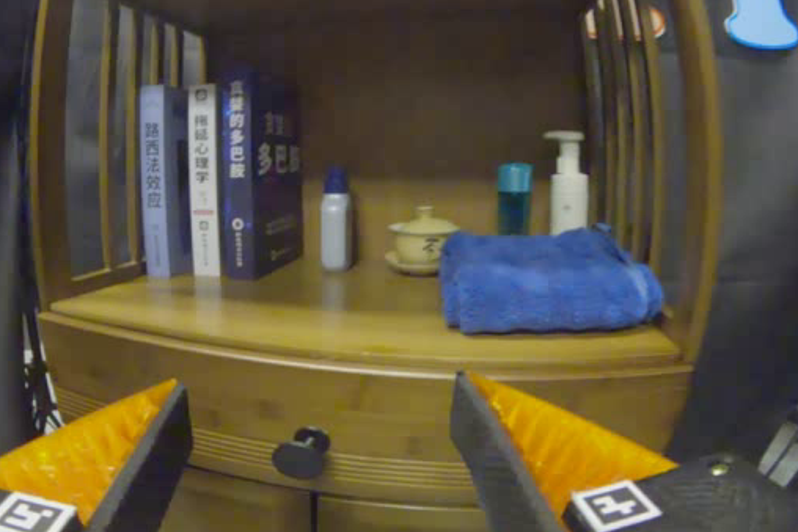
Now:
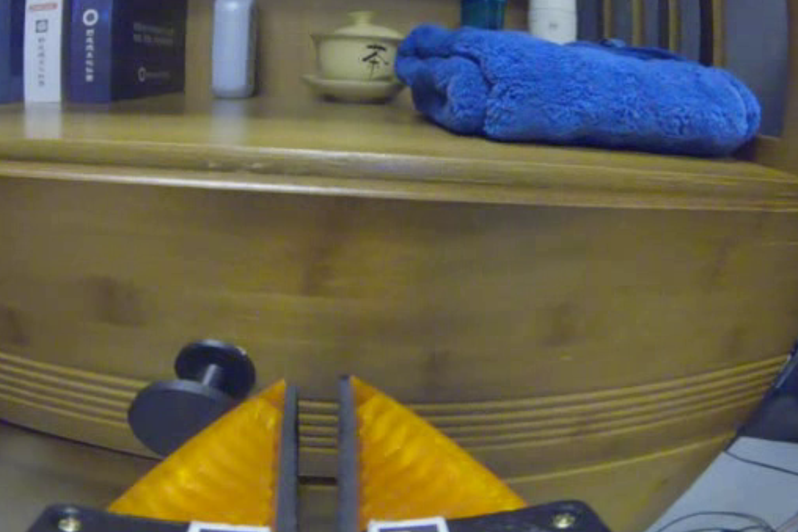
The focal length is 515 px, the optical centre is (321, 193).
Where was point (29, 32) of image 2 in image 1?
[194, 228]
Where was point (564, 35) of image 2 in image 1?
[576, 213]
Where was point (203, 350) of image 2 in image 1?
[307, 431]
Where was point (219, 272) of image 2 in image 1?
[319, 404]
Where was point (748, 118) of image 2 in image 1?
[648, 305]
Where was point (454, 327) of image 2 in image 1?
[423, 431]
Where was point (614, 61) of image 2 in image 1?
[541, 287]
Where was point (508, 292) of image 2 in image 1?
[448, 418]
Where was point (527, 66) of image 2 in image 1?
[481, 298]
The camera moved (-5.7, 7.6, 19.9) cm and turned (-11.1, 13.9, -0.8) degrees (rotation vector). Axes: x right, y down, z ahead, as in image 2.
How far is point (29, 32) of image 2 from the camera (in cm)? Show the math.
In image 1: (194, 228)
Lens distortion: too large to triangulate
Depth ≈ 33.5 cm
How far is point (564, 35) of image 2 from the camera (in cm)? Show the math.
In image 1: (576, 213)
Lens distortion: too large to triangulate
Depth ≈ 38.9 cm
